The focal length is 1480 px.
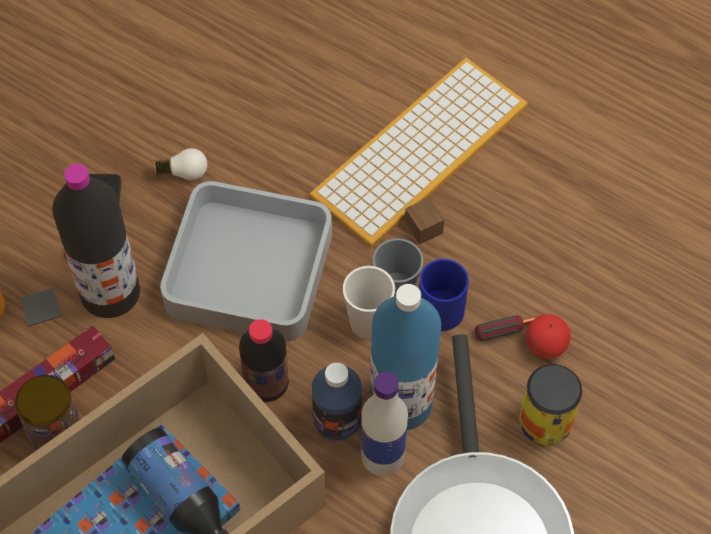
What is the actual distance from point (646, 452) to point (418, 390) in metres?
0.342

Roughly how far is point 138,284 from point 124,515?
354mm

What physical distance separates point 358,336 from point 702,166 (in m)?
0.605

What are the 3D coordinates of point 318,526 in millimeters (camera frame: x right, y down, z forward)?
(-49, 347, 1991)

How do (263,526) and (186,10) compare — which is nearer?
(263,526)

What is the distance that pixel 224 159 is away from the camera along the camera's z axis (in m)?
2.287

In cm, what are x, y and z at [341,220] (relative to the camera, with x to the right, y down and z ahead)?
(-2.0, -6.9, 221.8)

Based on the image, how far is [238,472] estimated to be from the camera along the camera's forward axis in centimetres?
202.6

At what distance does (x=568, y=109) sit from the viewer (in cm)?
233.6

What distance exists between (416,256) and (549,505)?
1.320 feet

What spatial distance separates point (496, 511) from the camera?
199.8 cm

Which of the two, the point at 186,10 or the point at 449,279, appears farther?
the point at 186,10

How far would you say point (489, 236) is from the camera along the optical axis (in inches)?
87.36

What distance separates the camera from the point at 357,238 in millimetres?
2216

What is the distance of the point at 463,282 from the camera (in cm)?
211.0

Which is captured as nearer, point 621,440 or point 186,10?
point 621,440

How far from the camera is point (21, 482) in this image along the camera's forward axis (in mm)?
1921

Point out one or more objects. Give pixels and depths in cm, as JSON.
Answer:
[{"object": "bottle", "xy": [96, 244], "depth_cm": 197.2}]
